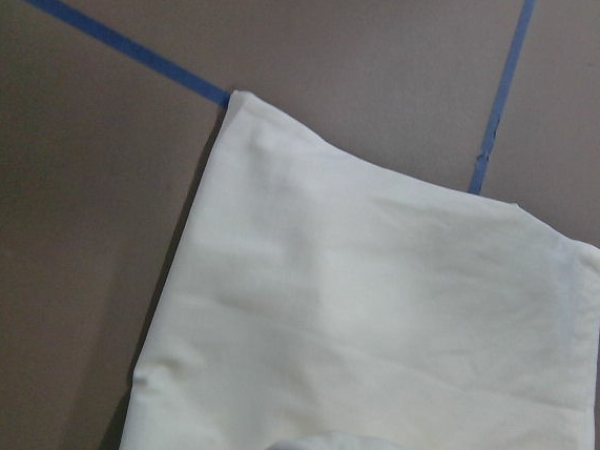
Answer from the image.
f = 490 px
Which object, the spot at pixel <409, 284> or the spot at pixel <169, 319>, has more distance to the camera?
=> the spot at pixel <409, 284>
Say the depth of the spot at pixel <423, 126>. I need it in inches.
=> roughly 14.2 inches
Measure the spot at pixel <477, 248> to the spot at pixel <169, 319>, straight line. I need it in inches.
=> roughly 8.4 inches
Please compare the spot at pixel <56, 35> and the spot at pixel <534, 313> and say which is nearer to the camera.
=> the spot at pixel <56, 35>
What distance separates the spot at pixel <477, 248> from the camera (inches)?
=> roughly 13.6 inches
